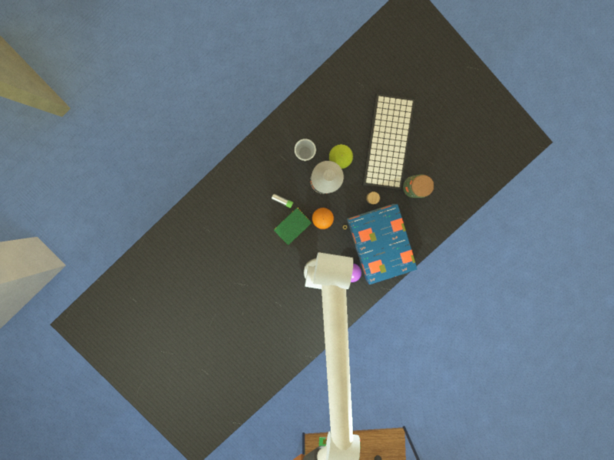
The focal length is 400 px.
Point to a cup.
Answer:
(305, 149)

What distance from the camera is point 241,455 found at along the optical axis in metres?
2.221

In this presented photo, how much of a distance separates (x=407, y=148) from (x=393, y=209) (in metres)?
0.215

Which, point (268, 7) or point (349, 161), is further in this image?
point (268, 7)

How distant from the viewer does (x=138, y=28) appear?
2.035 meters

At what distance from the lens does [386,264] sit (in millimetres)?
1288

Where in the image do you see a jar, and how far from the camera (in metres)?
[418, 186], 1.226 metres

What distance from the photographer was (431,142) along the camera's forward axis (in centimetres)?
132.4

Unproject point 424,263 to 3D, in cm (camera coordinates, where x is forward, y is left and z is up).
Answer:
(214.4, -63.6, -18.0)

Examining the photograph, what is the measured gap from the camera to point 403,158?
1.310 m

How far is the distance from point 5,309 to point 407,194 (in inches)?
78.88

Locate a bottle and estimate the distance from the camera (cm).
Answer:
(326,177), 102.1 cm

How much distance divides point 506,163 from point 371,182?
1.510 ft

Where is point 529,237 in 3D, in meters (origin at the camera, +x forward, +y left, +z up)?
(2.137, -1.200, -0.039)

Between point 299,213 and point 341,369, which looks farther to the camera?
point 299,213

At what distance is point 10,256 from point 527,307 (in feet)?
8.574

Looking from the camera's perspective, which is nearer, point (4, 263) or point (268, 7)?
point (4, 263)

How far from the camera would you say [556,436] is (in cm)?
222.8

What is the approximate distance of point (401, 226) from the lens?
1.278 meters

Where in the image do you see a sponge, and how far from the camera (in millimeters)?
[292,226], 1308 millimeters

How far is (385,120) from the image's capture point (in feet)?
4.276
